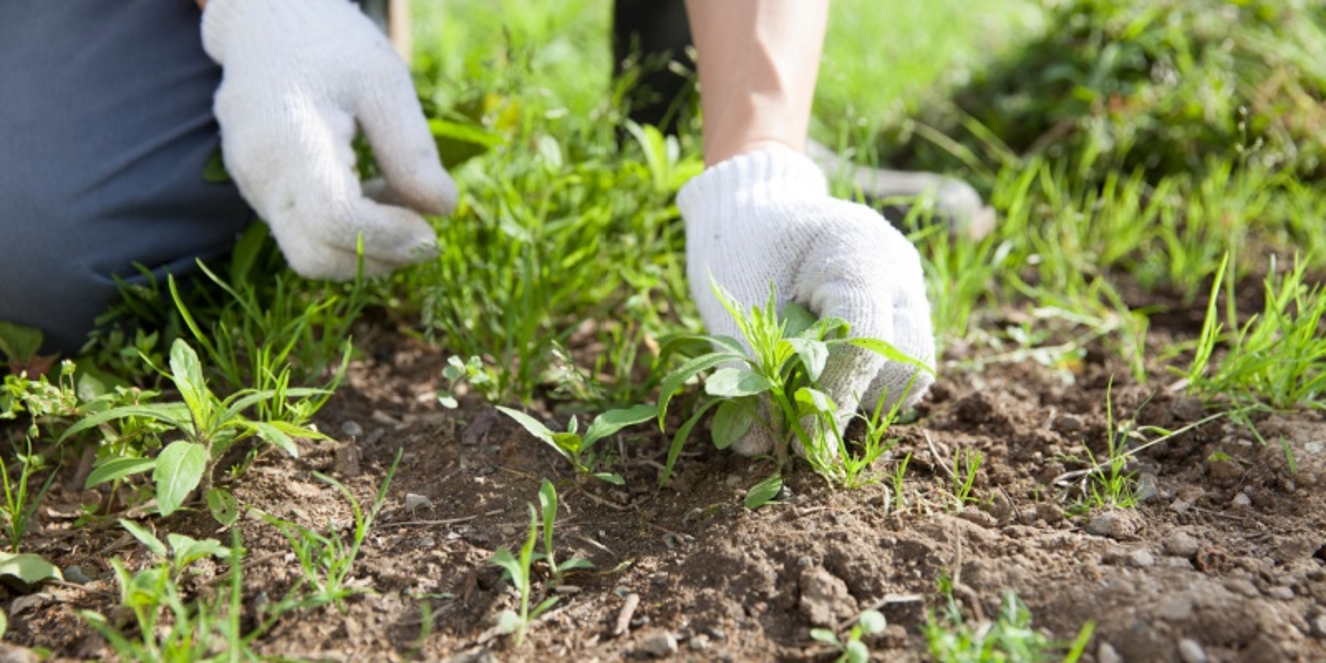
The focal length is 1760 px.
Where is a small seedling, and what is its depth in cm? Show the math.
Location: (771, 383)
Edges: (662, 387), (930, 370)
Size in pixels = √((930 - 662)² + (387 - 370)²) = 269 px
Real size ≈ 13.5 cm
Depth = focal length · real size / size in pixels = 1760 · 13.5 / 269 = 88.3 cm
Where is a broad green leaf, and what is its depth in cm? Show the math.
Location: (135, 410)
Edges: (65, 430), (188, 413)
Size in pixels = √((188 - 65)² + (430 - 413)²) = 124 px
Real size ≈ 6.1 cm
Depth = focal length · real size / size in pixels = 1760 · 6.1 / 124 = 86.6 cm
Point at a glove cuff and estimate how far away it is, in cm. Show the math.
Location: (751, 183)
Edges: (677, 198), (821, 171)
Size in pixels = √((821 - 677)² + (198 - 171)²) = 147 px
Real size ≈ 8.1 cm
Depth = focal length · real size / size in pixels = 1760 · 8.1 / 147 = 97.0 cm
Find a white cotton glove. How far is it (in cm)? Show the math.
Location: (809, 272)
Edges: (703, 173), (929, 385)
Size in pixels = √((929 - 703)² + (385 - 173)²) = 310 px
Real size ≈ 16.5 cm
Depth = focal length · real size / size in pixels = 1760 · 16.5 / 310 = 93.7 cm
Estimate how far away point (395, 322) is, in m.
1.129
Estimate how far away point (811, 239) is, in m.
0.940
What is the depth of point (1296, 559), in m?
0.853
